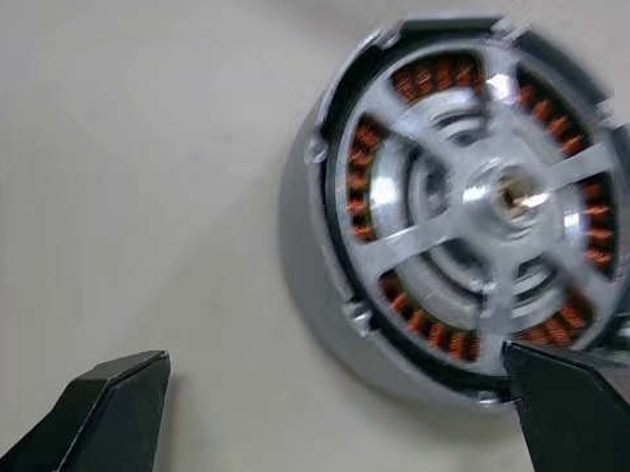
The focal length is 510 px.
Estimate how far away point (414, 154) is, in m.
0.11
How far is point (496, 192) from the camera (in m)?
0.11
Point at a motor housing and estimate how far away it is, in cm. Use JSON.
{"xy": [324, 301], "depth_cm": 10.9}
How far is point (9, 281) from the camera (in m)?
0.10
